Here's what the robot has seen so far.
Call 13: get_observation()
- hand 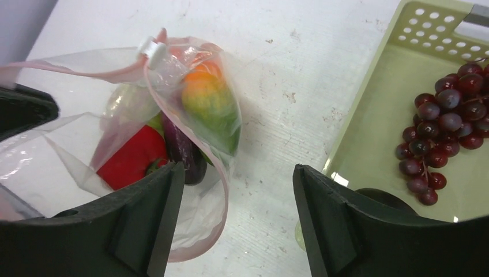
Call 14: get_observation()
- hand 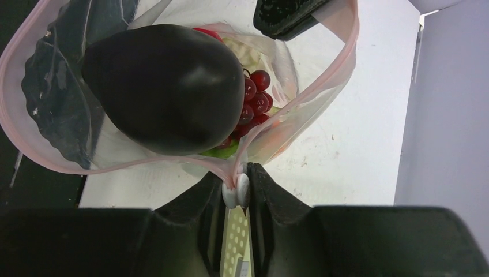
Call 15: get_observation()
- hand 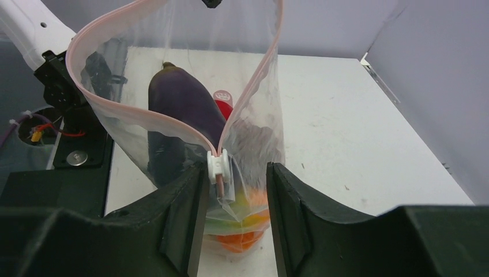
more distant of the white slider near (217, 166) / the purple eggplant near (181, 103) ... purple eggplant
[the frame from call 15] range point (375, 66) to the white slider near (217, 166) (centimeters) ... 85.8
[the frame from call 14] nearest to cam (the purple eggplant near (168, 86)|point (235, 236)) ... purple eggplant near (168, 86)
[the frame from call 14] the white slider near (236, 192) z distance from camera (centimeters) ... 11.1
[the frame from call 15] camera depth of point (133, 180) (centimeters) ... 40.6
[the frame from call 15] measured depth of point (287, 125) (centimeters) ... 56.0
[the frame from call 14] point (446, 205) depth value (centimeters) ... 59.3
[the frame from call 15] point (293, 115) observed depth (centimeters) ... 58.5
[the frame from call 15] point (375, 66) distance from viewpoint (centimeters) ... 81.5
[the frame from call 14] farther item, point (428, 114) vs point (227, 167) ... point (428, 114)
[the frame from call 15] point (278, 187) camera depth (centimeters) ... 11.0
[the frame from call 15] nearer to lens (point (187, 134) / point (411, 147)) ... point (187, 134)
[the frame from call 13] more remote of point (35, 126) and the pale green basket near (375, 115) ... pale green basket near (375, 115)
